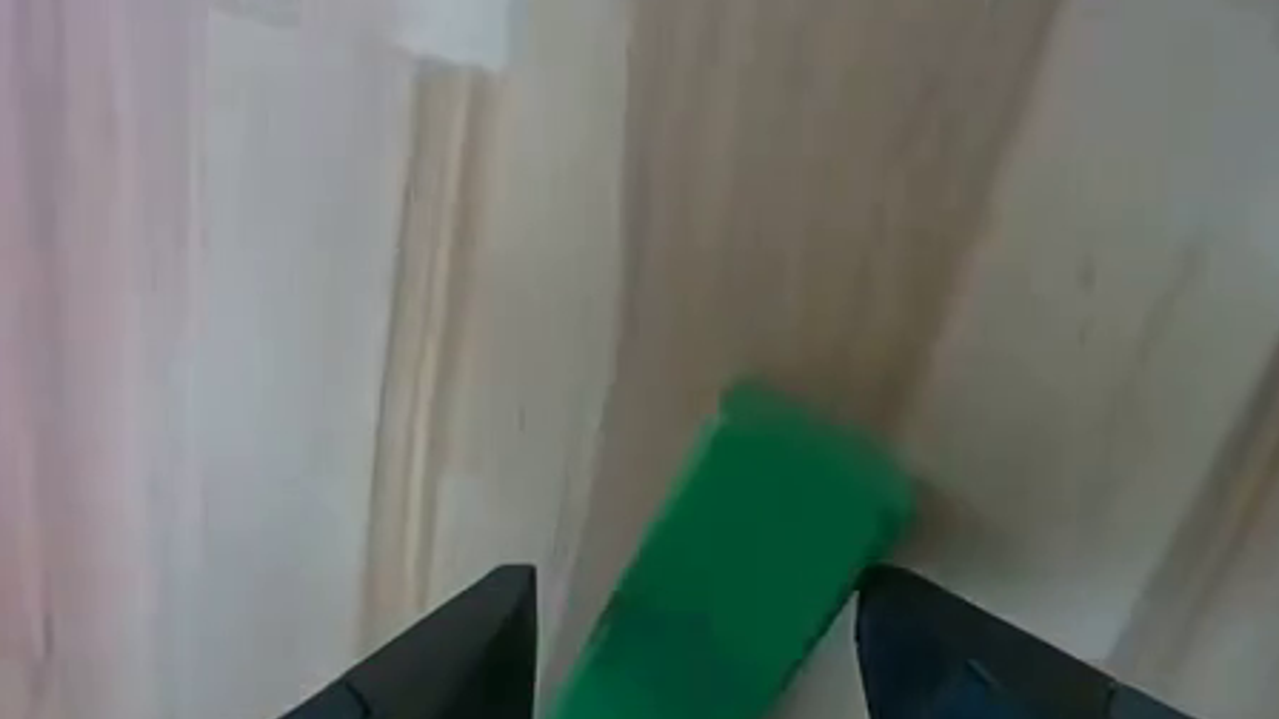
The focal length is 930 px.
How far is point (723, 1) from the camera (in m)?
0.100
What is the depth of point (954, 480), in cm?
11.1
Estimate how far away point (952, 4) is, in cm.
9.4
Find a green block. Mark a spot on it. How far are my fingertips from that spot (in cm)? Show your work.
Where the fingertips would meet: at (711, 611), depth: about 11.0 cm
Green block: at (712, 643), depth: about 11.2 cm
Ahead = object depth - fingertip depth = 11.2 - 11.0 = 0.2 cm
Right of the fingertips: about 0.0 cm
Down from the fingertips: about 0.4 cm
Distance = sqrt(ahead^2 + right^2 + down^2) = sqrt(0.2^2 + 0.0^2 + 0.4^2) = 0.4 cm
